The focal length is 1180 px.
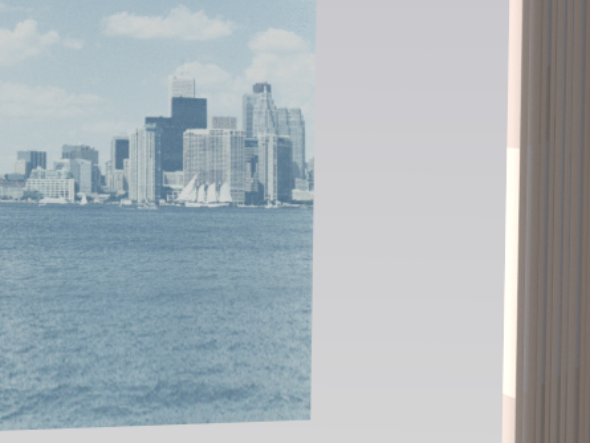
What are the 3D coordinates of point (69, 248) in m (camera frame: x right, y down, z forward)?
(-5.96, 0.72, 31.38)

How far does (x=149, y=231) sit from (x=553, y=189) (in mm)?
29839

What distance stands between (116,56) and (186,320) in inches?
289

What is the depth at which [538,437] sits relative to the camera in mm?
2316

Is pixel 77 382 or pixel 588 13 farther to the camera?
pixel 77 382

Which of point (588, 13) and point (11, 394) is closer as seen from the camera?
point (588, 13)

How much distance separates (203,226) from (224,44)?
500 centimetres

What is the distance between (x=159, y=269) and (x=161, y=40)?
6.19 metres

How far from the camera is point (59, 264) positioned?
31319 millimetres

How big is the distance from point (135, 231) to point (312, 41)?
23.6 ft

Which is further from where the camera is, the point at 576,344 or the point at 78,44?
the point at 78,44

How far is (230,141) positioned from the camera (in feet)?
106

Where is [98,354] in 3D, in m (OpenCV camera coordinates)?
(-5.23, 3.56, 31.59)

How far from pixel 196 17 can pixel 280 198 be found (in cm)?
542

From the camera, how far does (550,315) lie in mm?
2333

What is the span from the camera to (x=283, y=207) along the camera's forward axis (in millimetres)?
32715

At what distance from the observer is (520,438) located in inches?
89.5

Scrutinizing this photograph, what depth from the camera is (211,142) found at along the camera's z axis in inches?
1269

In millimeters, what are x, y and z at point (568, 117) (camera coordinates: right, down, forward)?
(554, -211, 2366)

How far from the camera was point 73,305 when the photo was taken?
103 feet

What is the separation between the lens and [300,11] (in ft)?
107
